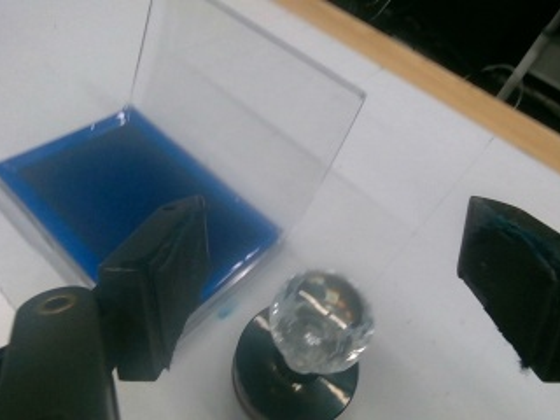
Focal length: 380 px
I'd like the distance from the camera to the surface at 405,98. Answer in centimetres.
33.1 cm.
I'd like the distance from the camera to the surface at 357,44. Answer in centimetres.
41.1 cm.
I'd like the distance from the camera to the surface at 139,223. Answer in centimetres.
19.8 cm.
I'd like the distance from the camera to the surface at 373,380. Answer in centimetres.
17.8 cm.
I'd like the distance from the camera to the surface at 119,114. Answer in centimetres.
24.3 cm.
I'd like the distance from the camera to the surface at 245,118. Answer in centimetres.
21.4 cm.
